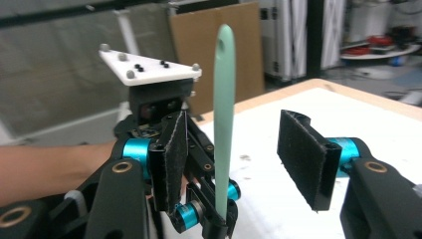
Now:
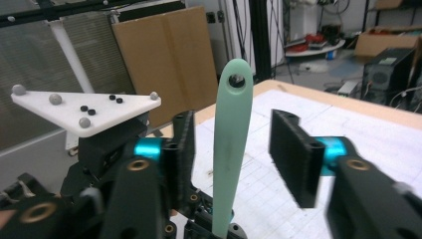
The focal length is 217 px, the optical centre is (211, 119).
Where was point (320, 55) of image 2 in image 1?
[384, 60]
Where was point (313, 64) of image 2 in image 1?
[373, 69]
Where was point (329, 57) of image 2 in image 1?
[395, 63]
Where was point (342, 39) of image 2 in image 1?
[416, 43]
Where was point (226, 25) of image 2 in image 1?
[279, 22]
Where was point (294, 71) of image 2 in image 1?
[349, 75]
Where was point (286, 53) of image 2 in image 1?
[342, 55]
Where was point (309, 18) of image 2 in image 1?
[375, 18]
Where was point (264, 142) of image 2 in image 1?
hidden
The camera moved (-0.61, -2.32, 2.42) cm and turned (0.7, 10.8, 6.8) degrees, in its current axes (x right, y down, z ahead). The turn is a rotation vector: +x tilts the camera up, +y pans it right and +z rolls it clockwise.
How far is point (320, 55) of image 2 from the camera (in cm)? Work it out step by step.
Match in image 1: (384, 60)
Lens distortion: small
Without the rotation = (384, 60) rotated by (-0.7, -10.8, -6.8) degrees = (318, 54)
Disparity in x = 318 - 320 = -2 px, too small to triangulate
Depth by eye ~ 285.0 cm
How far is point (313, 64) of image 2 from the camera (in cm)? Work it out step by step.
Match in image 1: (373, 69)
Lens distortion: small
Without the rotation = (373, 69) rotated by (-0.7, -10.8, -6.8) degrees = (310, 62)
Disparity in x = 310 - 313 = -3 px, too small to triangulate
Depth by eye ~ 262.3 cm
